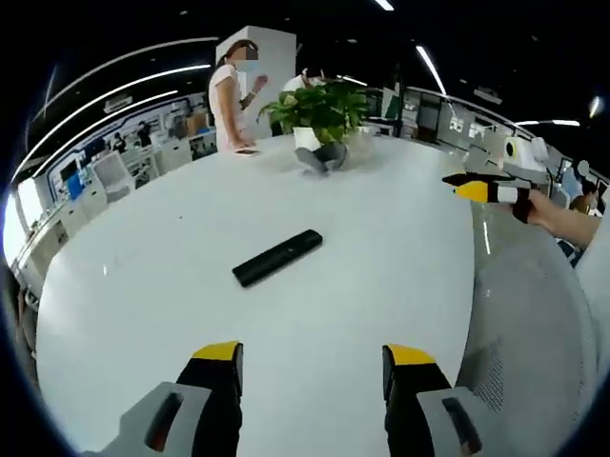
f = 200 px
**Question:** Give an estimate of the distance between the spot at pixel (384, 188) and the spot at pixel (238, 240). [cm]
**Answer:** 39.6 cm

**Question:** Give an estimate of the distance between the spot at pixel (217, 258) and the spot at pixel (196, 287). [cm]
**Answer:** 6.4 cm

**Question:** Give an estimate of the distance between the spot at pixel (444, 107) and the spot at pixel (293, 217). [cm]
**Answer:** 650.4 cm

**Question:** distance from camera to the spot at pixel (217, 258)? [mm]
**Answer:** 306 mm

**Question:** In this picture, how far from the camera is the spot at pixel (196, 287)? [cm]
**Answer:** 25.8 cm

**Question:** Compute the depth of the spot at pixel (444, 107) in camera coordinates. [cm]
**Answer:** 388.1 cm

